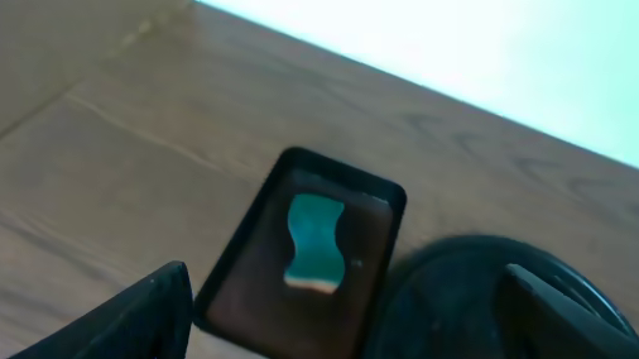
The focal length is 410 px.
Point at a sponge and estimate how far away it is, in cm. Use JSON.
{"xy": [313, 243], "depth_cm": 50.4}
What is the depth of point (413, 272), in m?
0.526
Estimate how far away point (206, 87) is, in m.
0.687
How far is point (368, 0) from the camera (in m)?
0.704
